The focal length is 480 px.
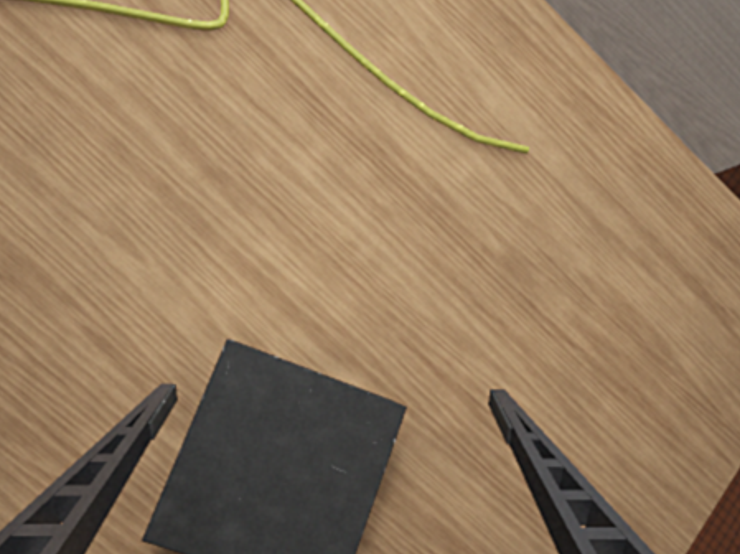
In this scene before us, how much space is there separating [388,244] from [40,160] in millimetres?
157

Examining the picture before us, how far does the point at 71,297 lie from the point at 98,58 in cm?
10.8

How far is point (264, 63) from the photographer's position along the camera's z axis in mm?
234

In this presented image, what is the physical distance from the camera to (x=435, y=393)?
229mm

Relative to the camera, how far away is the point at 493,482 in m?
0.229

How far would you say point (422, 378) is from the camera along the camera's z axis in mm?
229

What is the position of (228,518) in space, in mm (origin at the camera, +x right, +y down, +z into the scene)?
(-53, 91, 178)

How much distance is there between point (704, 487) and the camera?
0.252 meters

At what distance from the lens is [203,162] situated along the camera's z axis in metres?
0.222

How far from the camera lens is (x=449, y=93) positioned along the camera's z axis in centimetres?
25.2

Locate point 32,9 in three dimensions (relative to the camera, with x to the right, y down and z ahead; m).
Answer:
(-0.150, -0.118, 0.216)

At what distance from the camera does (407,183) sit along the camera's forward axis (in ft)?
0.790

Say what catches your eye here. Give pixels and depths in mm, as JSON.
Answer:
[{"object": "box", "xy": [277, 472], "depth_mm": 183}]
